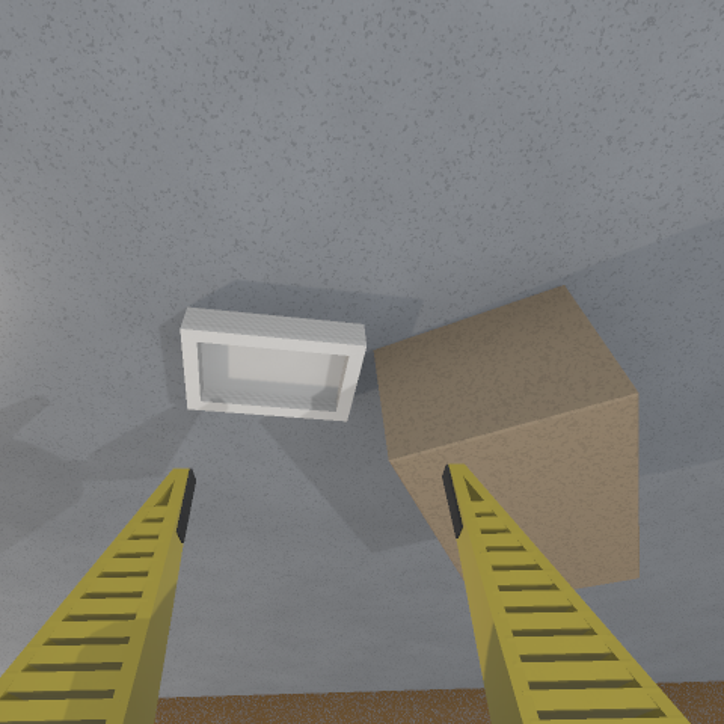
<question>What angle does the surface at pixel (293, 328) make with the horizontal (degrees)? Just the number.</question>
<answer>90</answer>
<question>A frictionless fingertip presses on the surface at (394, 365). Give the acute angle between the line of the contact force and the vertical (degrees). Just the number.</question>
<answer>90</answer>
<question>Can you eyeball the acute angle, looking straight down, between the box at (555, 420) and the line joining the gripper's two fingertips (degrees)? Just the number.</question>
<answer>65</answer>
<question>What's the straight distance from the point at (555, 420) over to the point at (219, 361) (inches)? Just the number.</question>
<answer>5.6</answer>
